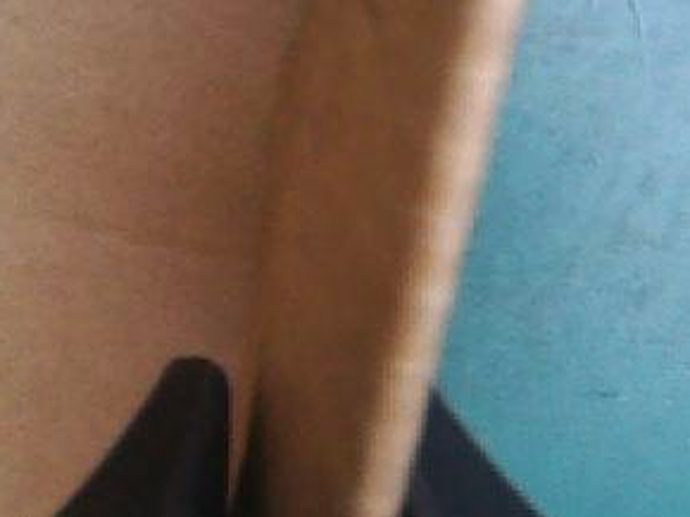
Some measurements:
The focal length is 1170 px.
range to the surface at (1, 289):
18.5 centimetres
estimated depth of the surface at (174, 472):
9.5 centimetres
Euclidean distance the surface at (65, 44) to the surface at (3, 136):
1.8 centimetres
